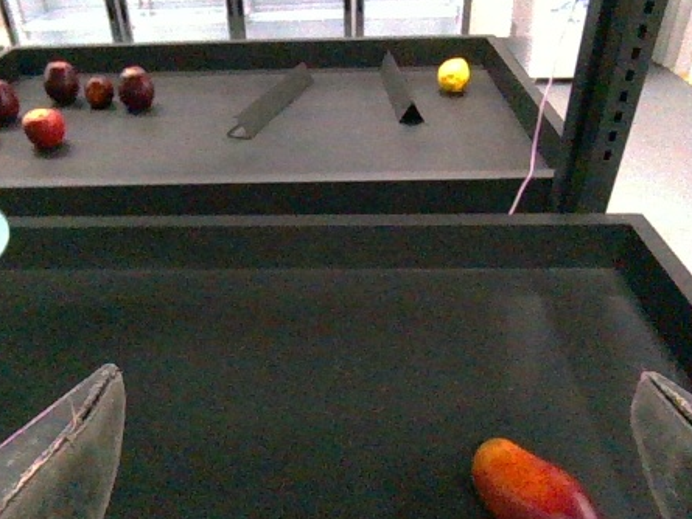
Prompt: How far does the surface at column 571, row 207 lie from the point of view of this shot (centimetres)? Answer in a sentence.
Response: The distance between the lens and the surface at column 571, row 207 is 84.8 cm.

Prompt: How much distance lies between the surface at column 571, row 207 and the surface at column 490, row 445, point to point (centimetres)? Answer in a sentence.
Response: The Euclidean distance from the surface at column 571, row 207 to the surface at column 490, row 445 measures 42.7 cm.

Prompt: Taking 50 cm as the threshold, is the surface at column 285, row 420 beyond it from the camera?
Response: yes

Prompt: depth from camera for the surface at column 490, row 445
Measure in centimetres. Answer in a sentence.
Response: Measured from the camera, the surface at column 490, row 445 is 53.8 cm away.

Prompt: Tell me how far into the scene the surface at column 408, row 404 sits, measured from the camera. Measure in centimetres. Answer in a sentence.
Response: The surface at column 408, row 404 appears at a camera distance of 62.4 cm.

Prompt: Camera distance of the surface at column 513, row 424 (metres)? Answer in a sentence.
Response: The surface at column 513, row 424 is at a depth of 0.601 m.

